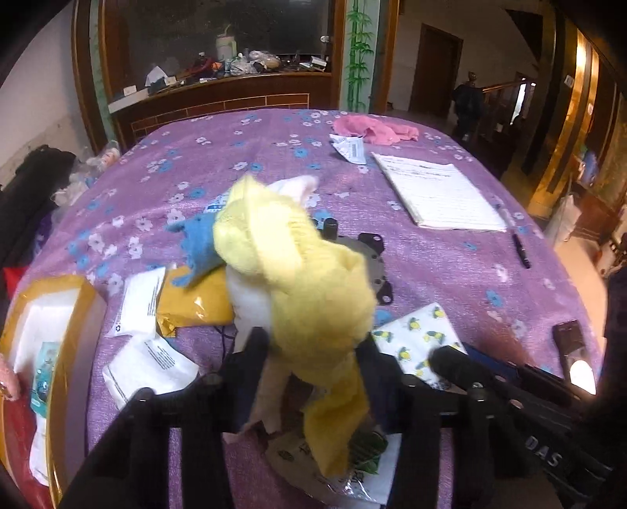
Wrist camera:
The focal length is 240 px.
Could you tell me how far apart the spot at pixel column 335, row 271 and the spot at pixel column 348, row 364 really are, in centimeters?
4.6 cm
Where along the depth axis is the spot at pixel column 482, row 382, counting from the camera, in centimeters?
9.3 cm
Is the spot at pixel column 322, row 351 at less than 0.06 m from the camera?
no
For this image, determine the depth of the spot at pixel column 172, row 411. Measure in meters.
0.062 m
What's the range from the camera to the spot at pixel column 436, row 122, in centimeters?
320.6 cm
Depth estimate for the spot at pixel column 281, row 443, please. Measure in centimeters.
10.9 cm
